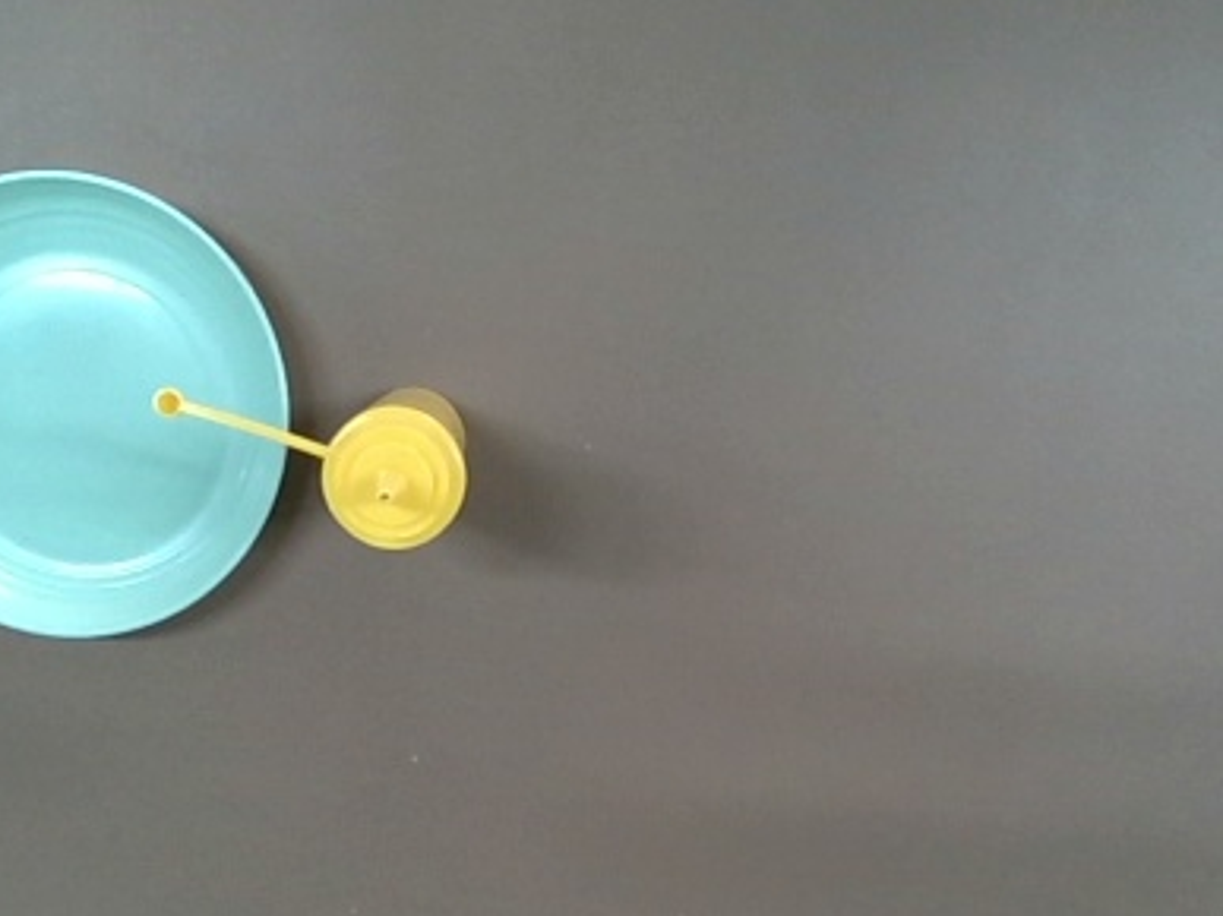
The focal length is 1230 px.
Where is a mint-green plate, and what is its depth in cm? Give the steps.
Position in the image: (20, 320)
Edge pixels: (61, 172), (61, 636)
Size in pixels = 636 - 172 = 464 px
Actual size: about 20.0 cm
Distance from the camera = focal length * actual size / size in pixels = 1230 * 20.0 / 464 = 53.0 cm
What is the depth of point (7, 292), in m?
0.534
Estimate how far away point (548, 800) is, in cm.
57.5
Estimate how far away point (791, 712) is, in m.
0.561
